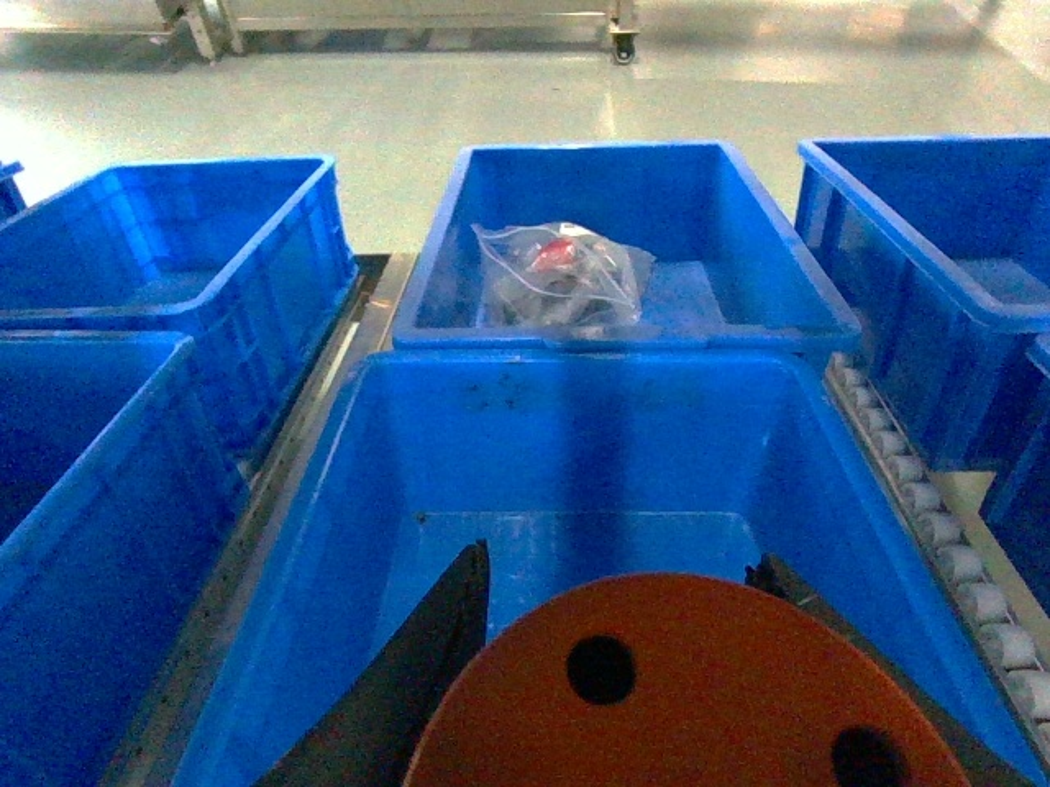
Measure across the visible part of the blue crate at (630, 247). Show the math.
True size ≈ 35.3 cm
Edge pixels: (427, 239), (809, 254)
Size in the image = √((809 − 427)² + (254 − 239)²) = 382 px
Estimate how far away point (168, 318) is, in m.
0.526
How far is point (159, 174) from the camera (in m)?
0.879
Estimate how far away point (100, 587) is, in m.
0.407
